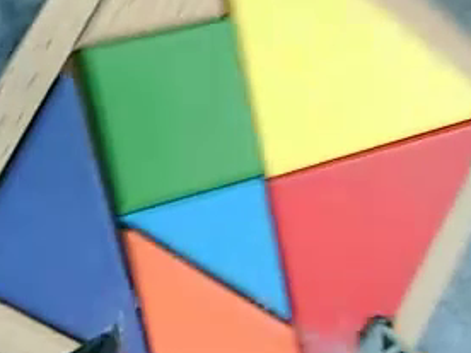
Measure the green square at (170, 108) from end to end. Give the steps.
Actual span ~ 3.5 cm
Endpoints: (153, 34), (190, 193)
Span in pixels = sqrt((190 - 153)**2 + (193 - 34)**2) = 163 px
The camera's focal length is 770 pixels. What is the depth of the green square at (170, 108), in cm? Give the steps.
Depth = focal length * actual span / span in pixels = 770 * 3.5 / 163 = 16.5 cm
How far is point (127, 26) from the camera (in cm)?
16.1
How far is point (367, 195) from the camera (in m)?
0.185
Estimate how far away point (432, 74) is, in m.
0.189
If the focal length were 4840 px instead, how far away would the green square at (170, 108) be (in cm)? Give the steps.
Depth = focal length * actual span / span in pixels = 4840 * 3.5 / 163 = 103.9 cm
